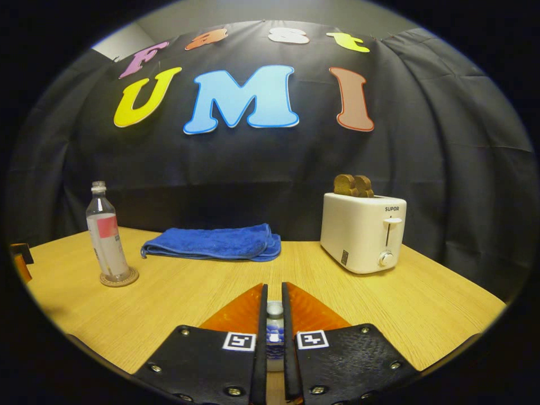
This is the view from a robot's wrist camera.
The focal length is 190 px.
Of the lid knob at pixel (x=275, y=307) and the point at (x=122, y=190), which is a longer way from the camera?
point at (x=122, y=190)

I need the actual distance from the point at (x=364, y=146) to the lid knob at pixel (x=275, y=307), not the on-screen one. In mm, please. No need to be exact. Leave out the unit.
567

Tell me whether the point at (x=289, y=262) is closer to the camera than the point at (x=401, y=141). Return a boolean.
true

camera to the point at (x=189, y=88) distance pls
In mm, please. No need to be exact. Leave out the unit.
455

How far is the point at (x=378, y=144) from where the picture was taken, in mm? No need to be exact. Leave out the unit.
492

